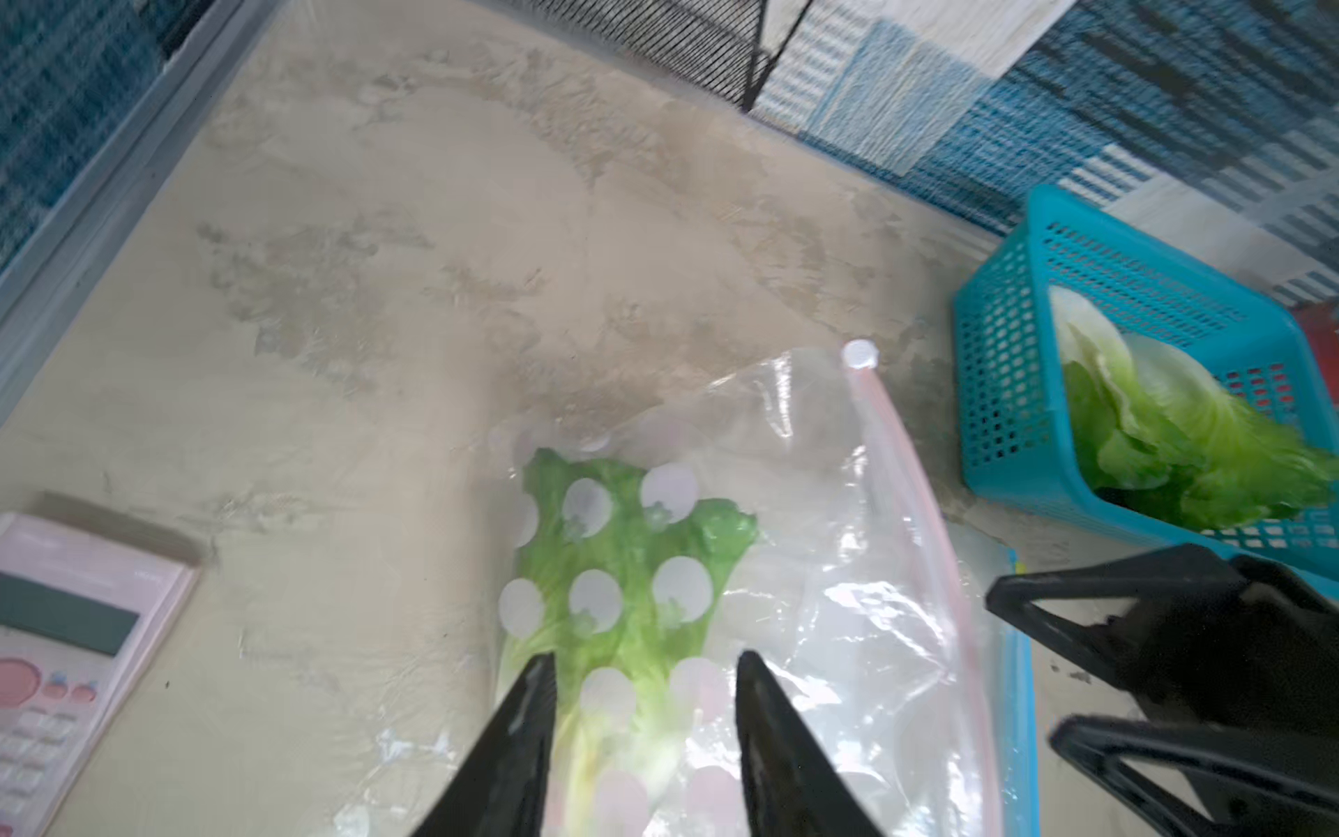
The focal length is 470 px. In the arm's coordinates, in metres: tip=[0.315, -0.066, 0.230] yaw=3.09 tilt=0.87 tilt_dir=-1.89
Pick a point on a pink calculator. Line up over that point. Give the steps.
Pink calculator: pixel (91, 597)
Where the gripper would land: (557, 629)
Gap right in the image ≈ -0.209 m
Gap up in the image ≈ 0.013 m
Image right, in the arm's axes = (cos(yaw), sin(yaw)) = (cos(3.09), sin(3.09)) = (-0.999, 0.052)
Image up, in the arm's axes = (-sin(yaw), cos(yaw)) = (-0.052, -0.999)
Move = gap right × image right + gap up × image up = -0.209 × (-0.999, 0.052) + 0.013 × (-0.052, -0.999) = (0.208, -0.024) m
Goal = tip + move = (0.315, -0.066) + (0.208, -0.024) = (0.523, -0.090) m
Length of the move = √(0.208² + (-0.024)²) = 0.209 m
Lined up before the move (within 0.02 m)? 0.209 ≥ 0.02, so no
